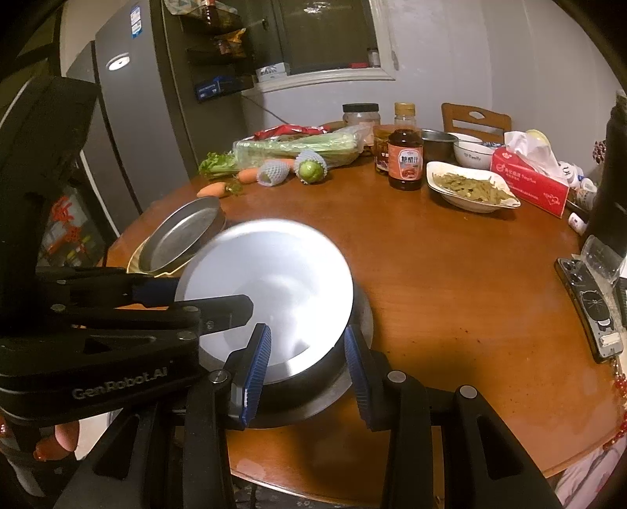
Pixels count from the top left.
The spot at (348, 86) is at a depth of 107.7 cm.
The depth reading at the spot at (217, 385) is 7.0 cm.
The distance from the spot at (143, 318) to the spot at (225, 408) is 4.4 cm.
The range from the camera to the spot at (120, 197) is 108.6 cm.
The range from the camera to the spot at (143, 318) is 7.3 cm.
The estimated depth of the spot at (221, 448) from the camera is 4.7 cm.
